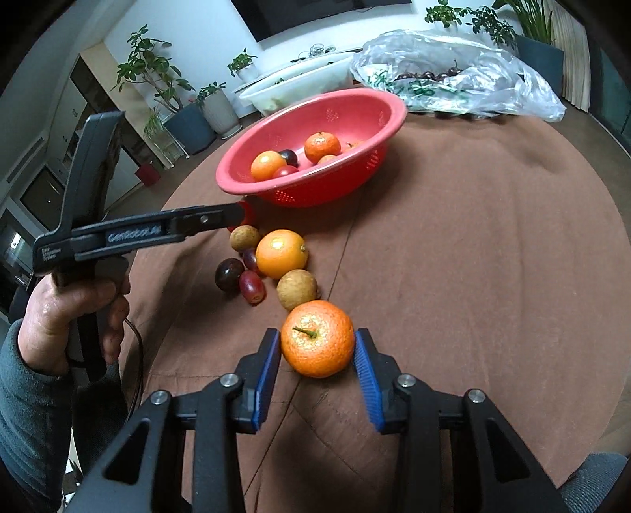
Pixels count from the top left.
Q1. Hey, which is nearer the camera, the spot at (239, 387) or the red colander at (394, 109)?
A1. the spot at (239, 387)

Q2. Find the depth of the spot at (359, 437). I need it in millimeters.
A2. 106 mm or so.

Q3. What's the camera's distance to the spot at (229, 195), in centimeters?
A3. 29.1 cm or so.

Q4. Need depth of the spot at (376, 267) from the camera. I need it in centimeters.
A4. Its depth is about 15.7 cm.

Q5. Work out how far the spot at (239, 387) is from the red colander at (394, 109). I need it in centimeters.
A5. About 22.0 cm, straight-line.

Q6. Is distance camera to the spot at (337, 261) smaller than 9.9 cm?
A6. no

